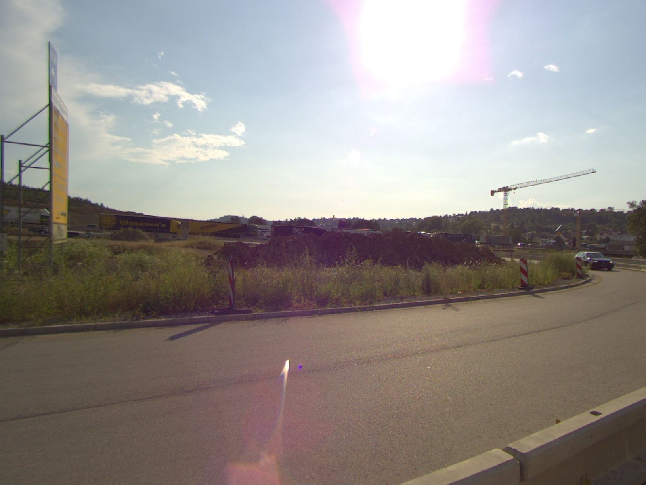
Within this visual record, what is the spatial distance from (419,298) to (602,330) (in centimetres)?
481

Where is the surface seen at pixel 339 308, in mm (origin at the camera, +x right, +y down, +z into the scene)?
(422, 1574, 9786)

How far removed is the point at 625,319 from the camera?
8.77 meters

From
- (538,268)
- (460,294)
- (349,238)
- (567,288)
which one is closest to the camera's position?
(460,294)

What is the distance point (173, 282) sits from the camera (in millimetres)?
9255

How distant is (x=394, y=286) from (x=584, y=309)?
527 centimetres

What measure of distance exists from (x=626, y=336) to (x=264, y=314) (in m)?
6.96

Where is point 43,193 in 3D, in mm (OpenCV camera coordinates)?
(-6185, -1047, 8981)

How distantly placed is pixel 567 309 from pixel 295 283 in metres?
7.24

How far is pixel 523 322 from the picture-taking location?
27.4 ft

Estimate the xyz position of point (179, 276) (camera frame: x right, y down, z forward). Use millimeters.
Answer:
(-3349, 771, 9338)

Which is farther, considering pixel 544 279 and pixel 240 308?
pixel 544 279

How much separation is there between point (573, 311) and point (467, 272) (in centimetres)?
777

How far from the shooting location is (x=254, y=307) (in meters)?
9.06

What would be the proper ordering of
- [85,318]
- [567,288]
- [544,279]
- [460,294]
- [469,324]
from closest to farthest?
[85,318], [469,324], [460,294], [567,288], [544,279]

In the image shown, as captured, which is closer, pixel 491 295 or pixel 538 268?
pixel 491 295

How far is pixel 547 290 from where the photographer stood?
15045 mm

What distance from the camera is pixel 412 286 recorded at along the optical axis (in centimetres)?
1371

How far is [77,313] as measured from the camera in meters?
8.04

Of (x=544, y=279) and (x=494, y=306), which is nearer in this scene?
(x=494, y=306)

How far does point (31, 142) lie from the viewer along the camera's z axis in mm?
9197

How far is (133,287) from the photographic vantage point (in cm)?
892

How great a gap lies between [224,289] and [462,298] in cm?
727
